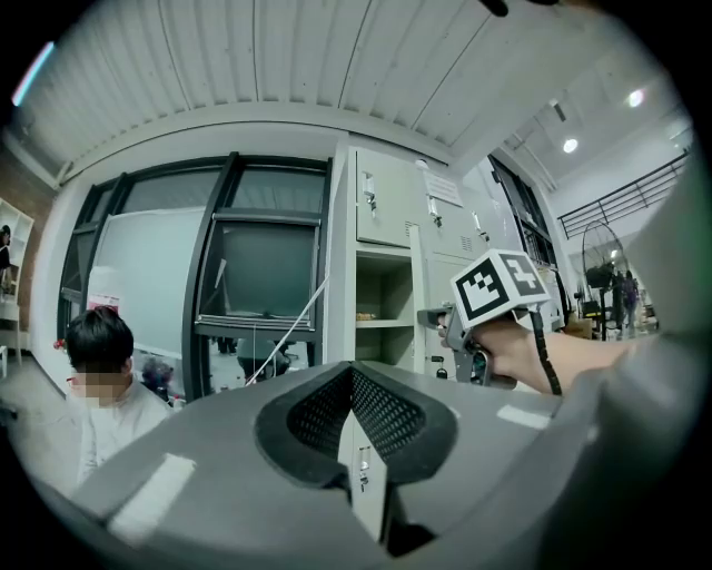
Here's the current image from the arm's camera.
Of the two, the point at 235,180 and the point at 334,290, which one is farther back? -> point at 235,180
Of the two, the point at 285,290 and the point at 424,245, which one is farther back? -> point at 285,290
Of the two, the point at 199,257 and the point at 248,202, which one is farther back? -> point at 248,202
